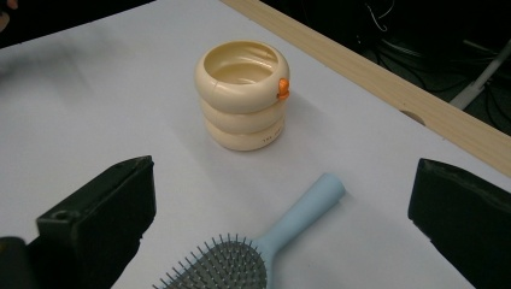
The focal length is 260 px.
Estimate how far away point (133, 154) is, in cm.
32.4
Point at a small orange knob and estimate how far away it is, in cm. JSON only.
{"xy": [282, 95], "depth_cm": 26.9}
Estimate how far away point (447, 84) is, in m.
1.405
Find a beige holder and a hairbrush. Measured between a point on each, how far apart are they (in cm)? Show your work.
Beige holder: pixel (241, 69), depth ≈ 31.5 cm
Hairbrush: pixel (231, 264), depth ≈ 22.6 cm
Offset across the image ≈ 19.4 cm
Depth offset = 31.5 - 22.6 = 8.9 cm
Distance = √(offset across the image² + depth offset²) = √(19.4² + 8.9²) = 21.3 cm
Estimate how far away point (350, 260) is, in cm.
24.5
